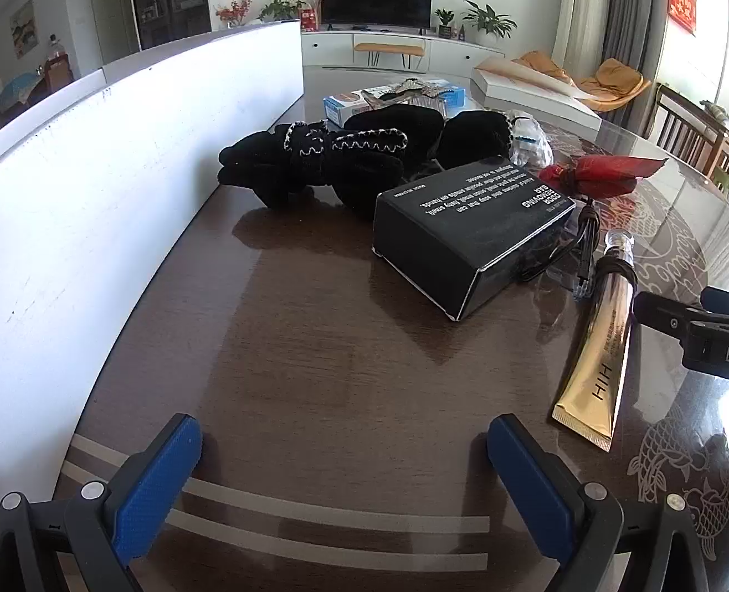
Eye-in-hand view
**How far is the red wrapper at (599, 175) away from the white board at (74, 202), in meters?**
0.257m.

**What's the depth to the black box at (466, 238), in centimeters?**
13.0cm.

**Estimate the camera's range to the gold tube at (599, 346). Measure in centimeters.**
12.7cm.

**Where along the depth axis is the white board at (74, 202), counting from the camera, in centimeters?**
9.2cm.

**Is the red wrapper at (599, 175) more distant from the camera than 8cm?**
Yes.

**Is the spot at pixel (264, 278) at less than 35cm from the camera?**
Yes.

